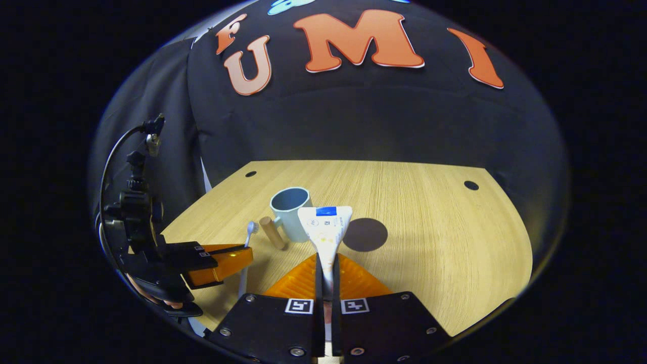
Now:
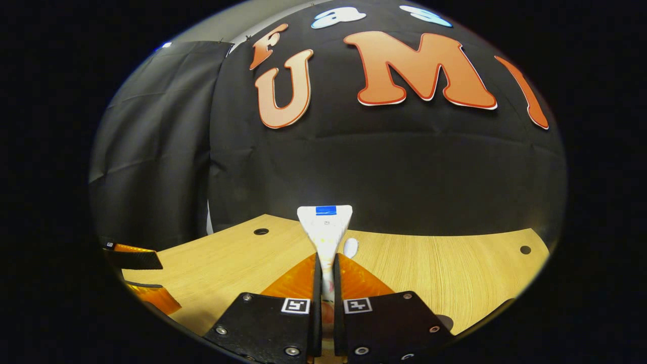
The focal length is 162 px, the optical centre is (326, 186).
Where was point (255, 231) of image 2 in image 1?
[246, 175]
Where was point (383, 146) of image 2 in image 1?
[327, 99]
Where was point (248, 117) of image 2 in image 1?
[223, 90]
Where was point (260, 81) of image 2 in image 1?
[228, 62]
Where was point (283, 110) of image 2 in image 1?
[252, 81]
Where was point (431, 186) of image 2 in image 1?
[367, 124]
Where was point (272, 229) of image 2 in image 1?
[259, 170]
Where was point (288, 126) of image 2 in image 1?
[257, 92]
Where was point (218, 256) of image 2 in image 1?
[225, 197]
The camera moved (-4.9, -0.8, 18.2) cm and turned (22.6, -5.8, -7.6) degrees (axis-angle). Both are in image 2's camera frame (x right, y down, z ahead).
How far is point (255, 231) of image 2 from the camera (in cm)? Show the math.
In image 1: (246, 175)
Lens distortion: too large to triangulate
Depth by eye: about 49.7 cm
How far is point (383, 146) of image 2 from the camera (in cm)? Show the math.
In image 1: (327, 99)
Lens distortion: too large to triangulate
Depth by eye: about 35.4 cm
